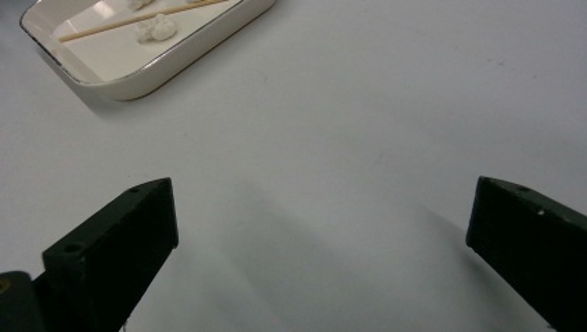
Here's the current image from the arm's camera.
The real-world distance between the spot at pixel 407,155 and the spot at pixel 305,251 is approximately 57 mm.
The spot at pixel 105,223 sits 62 mm from the camera.
From where the picture was taken, the spot at pixel 305,251 is about 108 mm away.
Measured from the camera, the spot at pixel 100,145 is 154 mm away.
As far as I can tell, the spot at pixel 204,217 is 122 mm from the camera.
